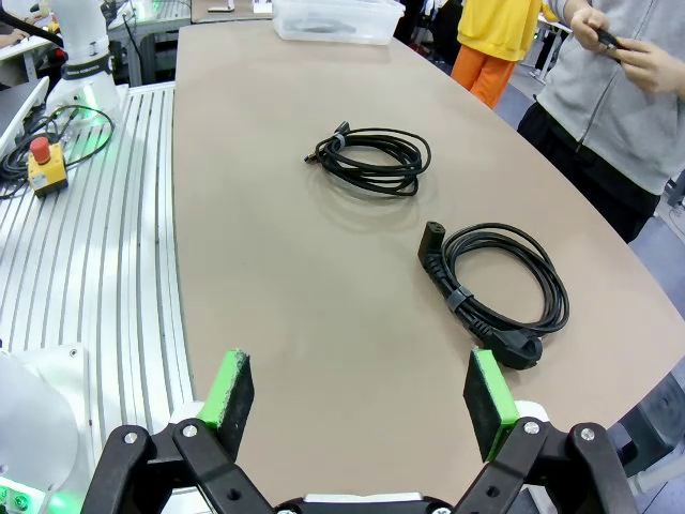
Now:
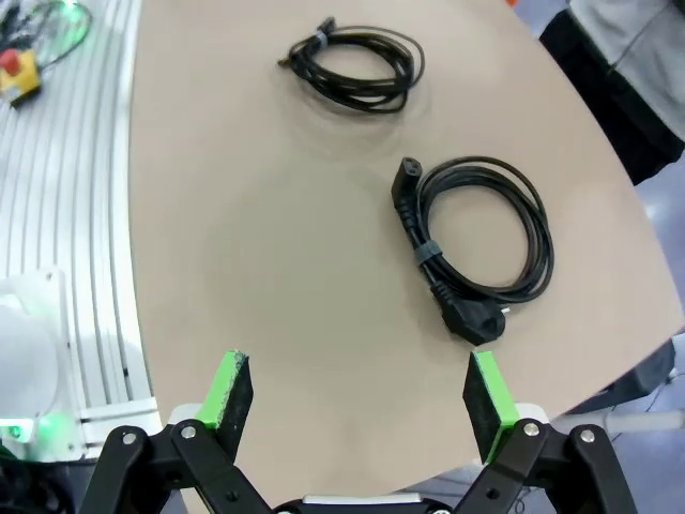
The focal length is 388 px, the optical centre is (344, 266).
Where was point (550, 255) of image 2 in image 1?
[564, 295]
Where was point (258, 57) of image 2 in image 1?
[285, 154]
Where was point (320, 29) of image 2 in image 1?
[338, 131]
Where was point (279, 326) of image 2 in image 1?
[334, 370]
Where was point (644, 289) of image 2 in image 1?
[652, 318]
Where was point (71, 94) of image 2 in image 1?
[95, 192]
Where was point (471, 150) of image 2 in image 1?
[482, 219]
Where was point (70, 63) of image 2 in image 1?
[93, 165]
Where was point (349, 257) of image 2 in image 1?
[390, 309]
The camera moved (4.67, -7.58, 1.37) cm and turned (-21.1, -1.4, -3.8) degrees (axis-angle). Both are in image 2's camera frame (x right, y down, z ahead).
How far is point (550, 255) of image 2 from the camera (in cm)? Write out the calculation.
Same point in image 1: (564, 295)
Lens distortion: too large to triangulate
Depth ≈ 33.6 cm
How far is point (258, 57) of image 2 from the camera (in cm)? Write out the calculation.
Same point in image 1: (285, 154)
Lens distortion: too large to triangulate
Depth ≈ 38.3 cm
